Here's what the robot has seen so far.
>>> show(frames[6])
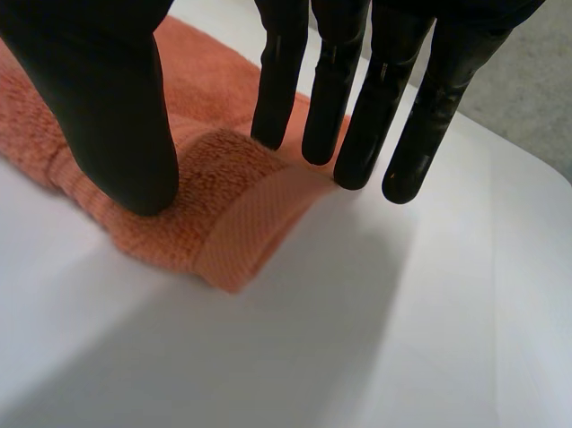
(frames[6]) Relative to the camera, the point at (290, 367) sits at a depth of 12.6 cm.
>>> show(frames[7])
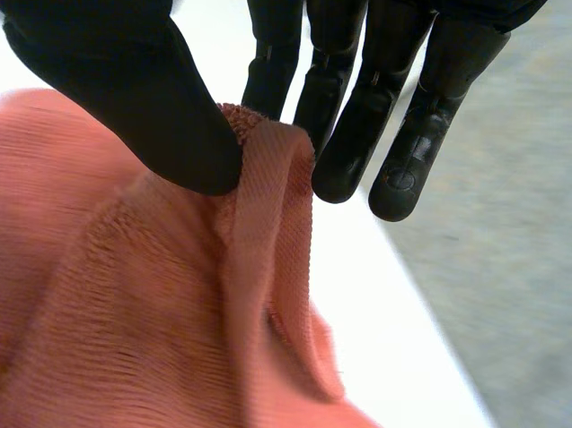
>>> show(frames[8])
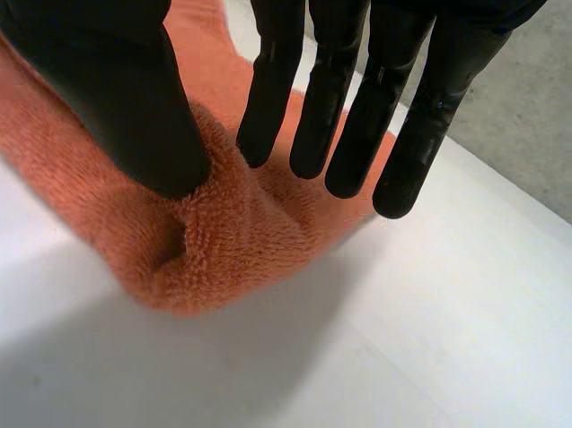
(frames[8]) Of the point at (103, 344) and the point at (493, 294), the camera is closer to the point at (103, 344).
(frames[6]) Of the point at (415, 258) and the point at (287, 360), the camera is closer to the point at (287, 360).
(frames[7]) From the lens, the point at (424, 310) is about 59.4 cm away.
